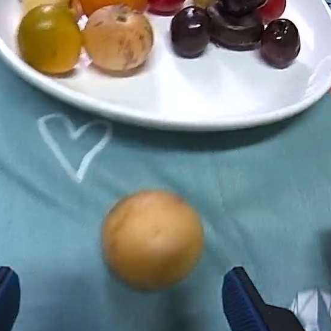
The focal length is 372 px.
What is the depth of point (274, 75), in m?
0.227
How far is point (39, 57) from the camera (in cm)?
19.4
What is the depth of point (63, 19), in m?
0.189
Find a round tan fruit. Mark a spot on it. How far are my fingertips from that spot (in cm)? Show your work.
Where the fingertips would meet: at (119, 273), depth ≈ 13.1 cm
Round tan fruit: at (152, 239), depth ≈ 15.1 cm
Forward = object depth - fingertip depth = 15.1 - 13.1 = 2.0 cm
Right of the fingertips ≈ 1.3 cm
Down from the fingertips ≈ -0.9 cm
Distance = √(forward² + right² + down²) = √(2.0² + 1.3² + (-0.9)²) = 2.5 cm
